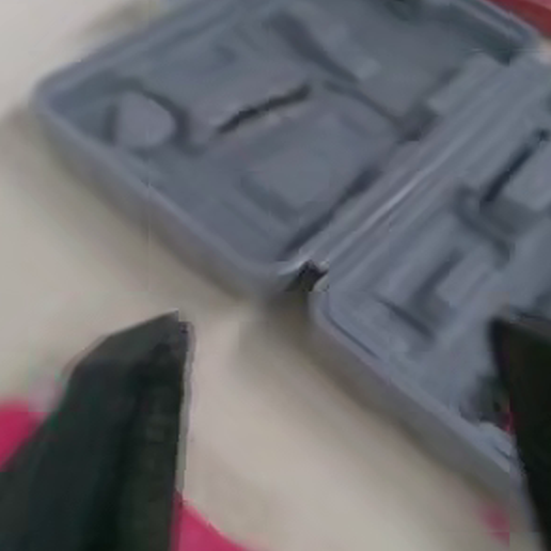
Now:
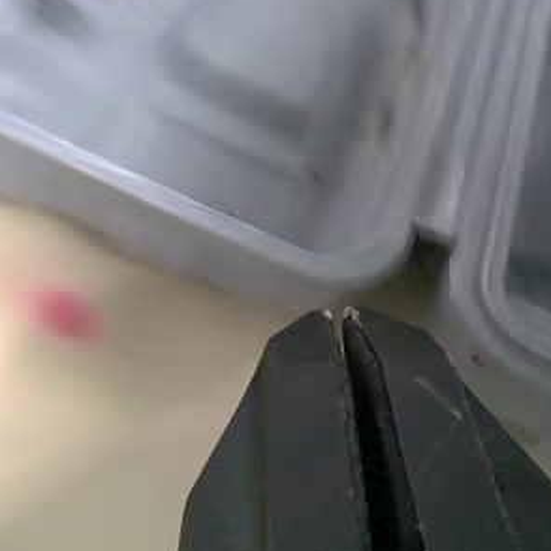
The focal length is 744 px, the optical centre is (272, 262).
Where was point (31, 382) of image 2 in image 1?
[341, 494]
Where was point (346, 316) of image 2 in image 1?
on the gripper
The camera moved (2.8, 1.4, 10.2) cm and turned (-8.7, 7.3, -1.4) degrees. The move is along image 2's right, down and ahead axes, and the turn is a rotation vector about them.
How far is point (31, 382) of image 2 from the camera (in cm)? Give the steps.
In image 1: (341, 494)
Lens distortion: small
Corrected for the turn = (341, 494) rotated by (8.7, -7.3, 1.4) degrees = (241, 375)
Parallax in x = 241 - 31 = 210 px
Pixels from centre = 241 - 272 = -31 px
Depth = (focal length × move right - pixels from centre × move ahead) / parallax = (744 × 2.8 - (-31) × 10.2) / 210 = (2083.2 - (-316.2)) / 210 = 2399.4 / 210 = 11.4 cm
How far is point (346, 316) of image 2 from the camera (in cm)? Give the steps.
In image 1: it moves with the camera, so can't triangulate
Depth by eye ≈ 8.9 cm
